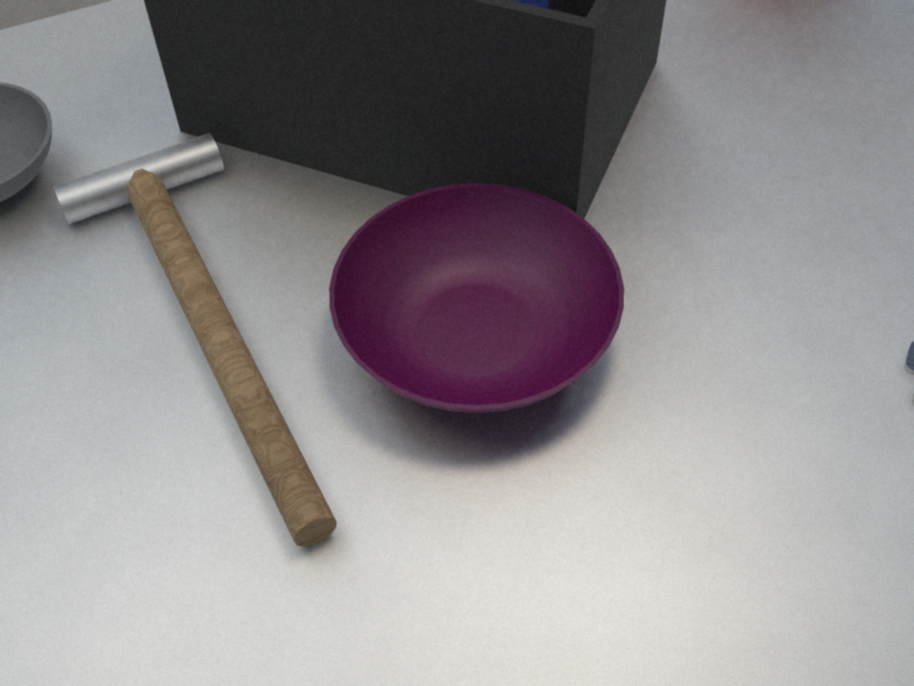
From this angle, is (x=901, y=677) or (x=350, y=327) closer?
(x=901, y=677)

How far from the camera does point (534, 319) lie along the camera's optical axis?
69.1cm

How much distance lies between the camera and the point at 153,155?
753mm

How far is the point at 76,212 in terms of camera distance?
2.419 feet

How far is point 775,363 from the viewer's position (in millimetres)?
672

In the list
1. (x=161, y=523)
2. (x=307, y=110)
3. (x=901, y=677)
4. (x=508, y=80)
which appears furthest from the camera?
(x=307, y=110)

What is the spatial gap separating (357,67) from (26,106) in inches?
10.29

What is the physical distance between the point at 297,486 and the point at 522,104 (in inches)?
10.22

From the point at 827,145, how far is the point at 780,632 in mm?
376

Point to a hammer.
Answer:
(208, 317)

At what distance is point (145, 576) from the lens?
0.593 m

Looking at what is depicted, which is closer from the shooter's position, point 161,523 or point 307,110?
point 161,523

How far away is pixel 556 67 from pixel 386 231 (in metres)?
0.149

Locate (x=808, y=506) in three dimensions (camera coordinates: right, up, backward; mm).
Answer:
(194, -90, -613)

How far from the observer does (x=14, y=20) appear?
119.3 cm

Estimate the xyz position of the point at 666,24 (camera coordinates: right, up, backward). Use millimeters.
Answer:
(165, 251, -875)

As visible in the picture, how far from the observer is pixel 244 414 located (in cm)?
62.7

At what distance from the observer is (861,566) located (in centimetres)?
59.0
